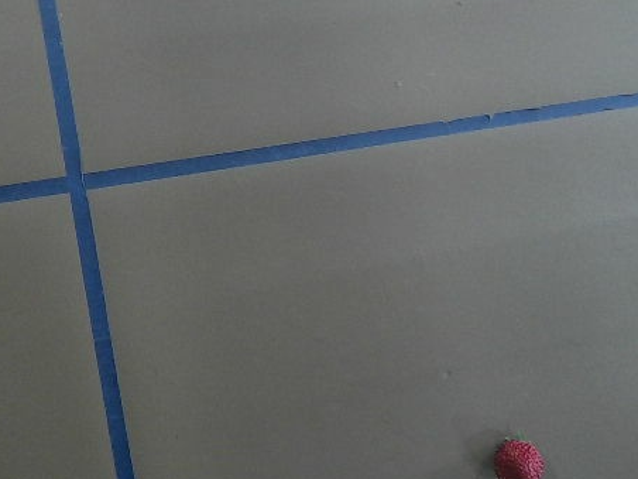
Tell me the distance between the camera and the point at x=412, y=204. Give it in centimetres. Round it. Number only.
43
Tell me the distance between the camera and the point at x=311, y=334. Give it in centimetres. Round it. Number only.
42
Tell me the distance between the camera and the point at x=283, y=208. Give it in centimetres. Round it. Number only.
41
